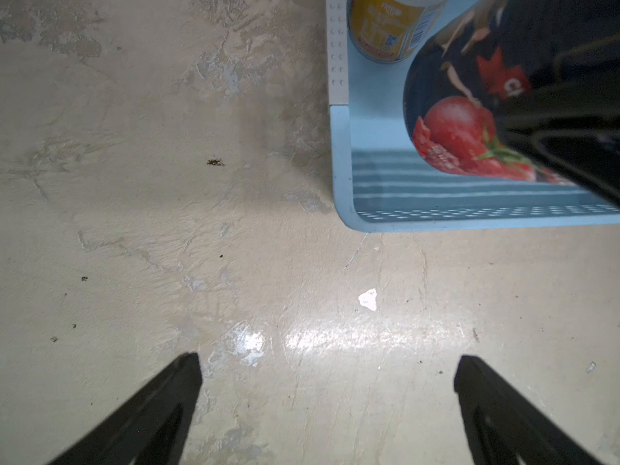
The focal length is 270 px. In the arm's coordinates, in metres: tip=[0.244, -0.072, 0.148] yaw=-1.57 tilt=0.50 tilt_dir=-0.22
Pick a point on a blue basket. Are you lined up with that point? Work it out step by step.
Blue basket: at (393, 193)
Spot straight below the gripper: (314, 281)
Gap right in the image ~ 0.067 m
Gap up in the image ~ 0.069 m
Image right, in the arm's axes = (cos(yaw), sin(yaw)) = (cos(-1.57), sin(-1.57)) = (0.001, -1.000)
Image up, in the arm's axes = (-sin(yaw), cos(yaw)) = (1.000, 0.001)
Move = gap right * image right + gap up * image up = 0.067 * (0.001, -1.000) + 0.069 * (1.000, 0.001) = (0.069, -0.067) m
Target = tip + move = (0.244, -0.072) + (0.069, -0.067) = (0.313, -0.139) m
Distance to move = sqrt(0.069**2 + (-0.067)**2) = 0.096 m
Lined up (within 0.02 m)? 0.096 >= 0.02, so no
